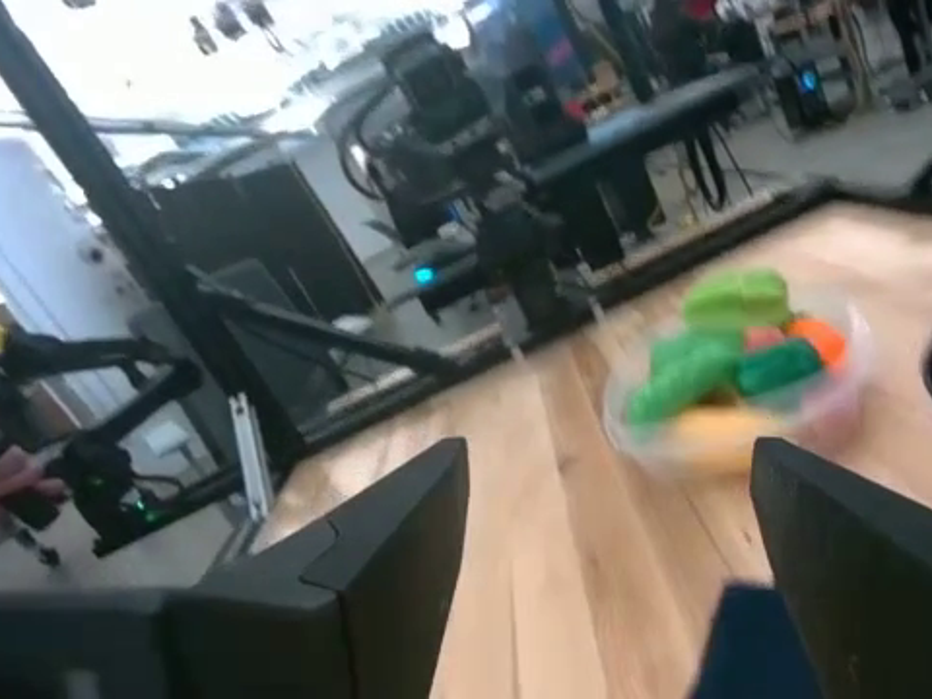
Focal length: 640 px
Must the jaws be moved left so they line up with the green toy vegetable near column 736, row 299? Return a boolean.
false
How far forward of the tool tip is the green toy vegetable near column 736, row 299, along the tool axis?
approx. 32.8 centimeters
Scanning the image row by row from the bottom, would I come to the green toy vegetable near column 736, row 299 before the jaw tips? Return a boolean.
false
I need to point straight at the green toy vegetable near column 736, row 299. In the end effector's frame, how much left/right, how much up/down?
11.6 centimeters to the right / 6.3 centimeters down
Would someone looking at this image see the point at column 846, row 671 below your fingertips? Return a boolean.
true
